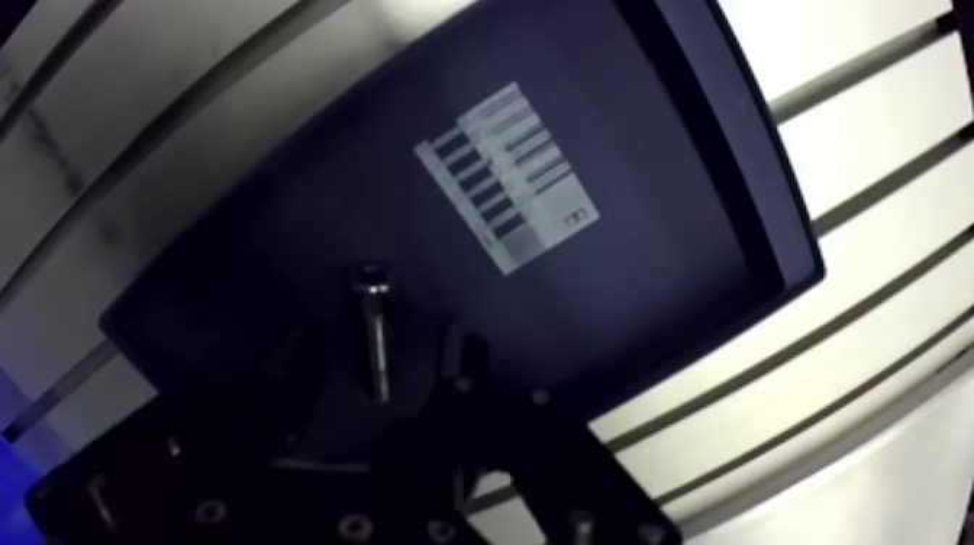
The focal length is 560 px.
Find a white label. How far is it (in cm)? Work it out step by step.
Position in the image: (499, 167)
Opposite edges: (462, 113), (553, 245)
Apparent size = √((553 - 462)² + (245 - 113)²) = 160 px
True size ≈ 5.0 cm
Distance = focal length × true size / apparent size = 560 × 5.0 / 160 = 17.5 cm
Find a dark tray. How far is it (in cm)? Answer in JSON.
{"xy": [641, 248], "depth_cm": 17.6}
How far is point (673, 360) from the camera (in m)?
0.175
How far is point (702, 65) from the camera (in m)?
0.129
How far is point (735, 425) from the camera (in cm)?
22.5
